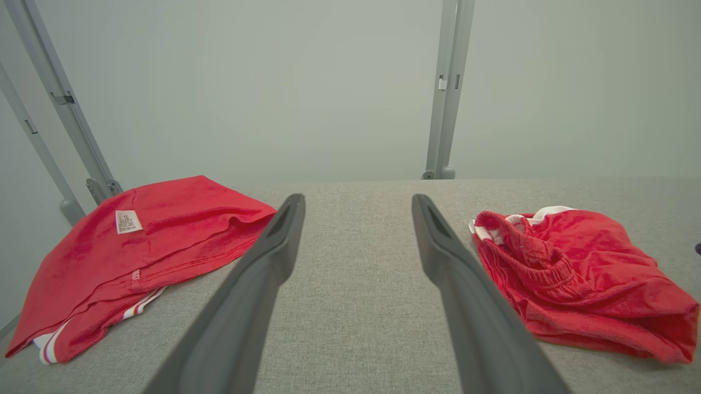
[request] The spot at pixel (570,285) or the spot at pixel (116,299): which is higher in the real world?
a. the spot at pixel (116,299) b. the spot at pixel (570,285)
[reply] b.
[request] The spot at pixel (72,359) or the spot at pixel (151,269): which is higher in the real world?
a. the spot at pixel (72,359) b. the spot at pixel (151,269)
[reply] b.
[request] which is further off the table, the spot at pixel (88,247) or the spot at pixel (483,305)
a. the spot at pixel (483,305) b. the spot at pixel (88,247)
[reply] a.
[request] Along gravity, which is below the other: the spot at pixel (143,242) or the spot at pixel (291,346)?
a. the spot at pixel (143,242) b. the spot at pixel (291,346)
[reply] b.
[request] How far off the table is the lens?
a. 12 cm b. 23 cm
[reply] b.
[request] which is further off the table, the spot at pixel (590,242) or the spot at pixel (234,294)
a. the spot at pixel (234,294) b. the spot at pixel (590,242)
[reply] a.
